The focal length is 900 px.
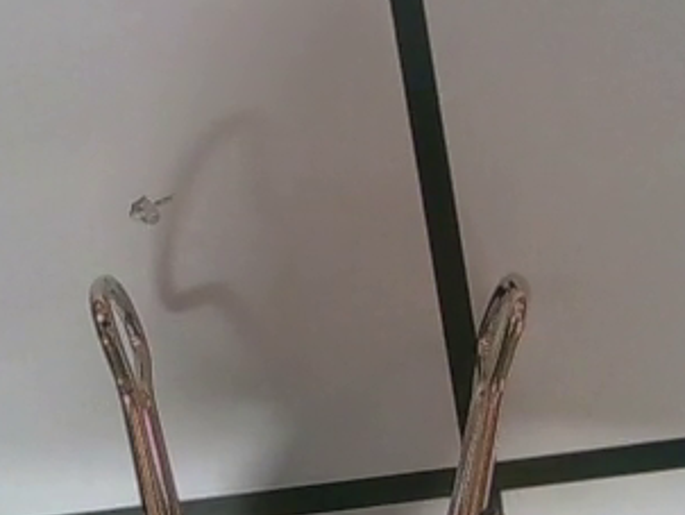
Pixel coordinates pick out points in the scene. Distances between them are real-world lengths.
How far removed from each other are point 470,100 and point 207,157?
0.034 metres

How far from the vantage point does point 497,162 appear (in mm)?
111

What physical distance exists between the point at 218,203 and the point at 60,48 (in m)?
0.028

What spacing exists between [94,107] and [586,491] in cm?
8.0

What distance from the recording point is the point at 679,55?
108mm

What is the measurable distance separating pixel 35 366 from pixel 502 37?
7.4cm

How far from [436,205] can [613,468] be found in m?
0.041

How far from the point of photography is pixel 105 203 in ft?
0.378

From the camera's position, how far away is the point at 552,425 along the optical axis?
11.6cm

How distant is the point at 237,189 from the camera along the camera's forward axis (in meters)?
0.114

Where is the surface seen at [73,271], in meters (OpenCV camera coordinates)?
(-0.036, 0.002, 0.117)

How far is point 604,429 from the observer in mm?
115

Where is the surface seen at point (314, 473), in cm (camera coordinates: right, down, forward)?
(-0.4, 2.9, 11.9)

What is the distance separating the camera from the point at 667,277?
11.2cm

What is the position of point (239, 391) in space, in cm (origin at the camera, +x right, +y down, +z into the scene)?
(-1.4, 1.8, 11.8)

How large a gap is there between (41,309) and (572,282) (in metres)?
0.069

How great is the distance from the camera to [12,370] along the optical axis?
0.392ft

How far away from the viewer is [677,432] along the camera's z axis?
0.377 ft
